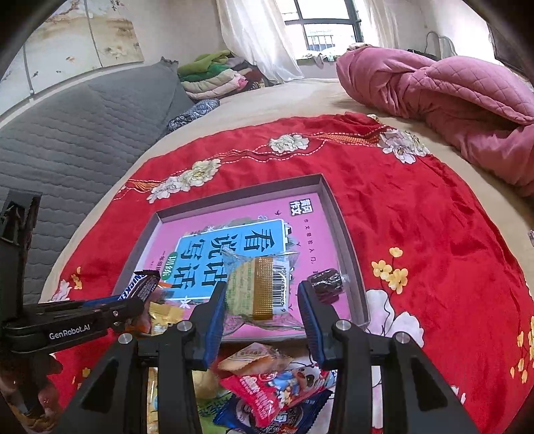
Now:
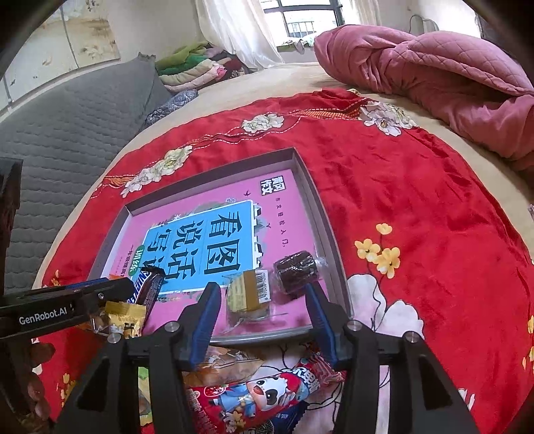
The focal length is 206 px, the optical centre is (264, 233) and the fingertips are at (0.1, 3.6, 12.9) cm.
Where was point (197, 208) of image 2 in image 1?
[231, 222]
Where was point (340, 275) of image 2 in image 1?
[361, 291]
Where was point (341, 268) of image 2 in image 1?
[362, 285]
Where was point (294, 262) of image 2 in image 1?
[324, 277]
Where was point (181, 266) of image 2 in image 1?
[218, 275]
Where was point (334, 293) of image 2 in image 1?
[353, 304]
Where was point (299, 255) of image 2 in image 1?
[328, 271]
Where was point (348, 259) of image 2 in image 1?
[365, 276]
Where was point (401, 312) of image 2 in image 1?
[406, 321]
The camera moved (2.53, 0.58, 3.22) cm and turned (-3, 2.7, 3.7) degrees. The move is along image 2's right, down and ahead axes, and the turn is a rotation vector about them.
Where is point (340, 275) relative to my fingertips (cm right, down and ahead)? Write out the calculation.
Match in image 1: (361, 291)
Lens distortion: too large to triangulate
Depth by eye ≈ 13.1 cm
Right of the camera ≈ 5.2 cm
Down from the camera ≈ 2.9 cm
Offset = (right, down, depth) − fingertips = (5.2, 2.9, 13.1) − (0.1, 3.6, 12.9) = (5.1, -0.7, 0.2) cm
Between the fingers? no
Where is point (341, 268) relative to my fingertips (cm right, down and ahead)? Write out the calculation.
Match in image 1: (362, 285)
Lens distortion: too large to triangulate
Depth by eye ≈ 12.9 cm
Right of the camera ≈ 5.2 cm
Down from the camera ≈ 2.4 cm
Offset = (right, down, depth) − fingertips = (5.2, 2.4, 12.9) − (0.1, 3.6, 12.9) = (5.1, -1.2, 0.0) cm
Between the fingers? no
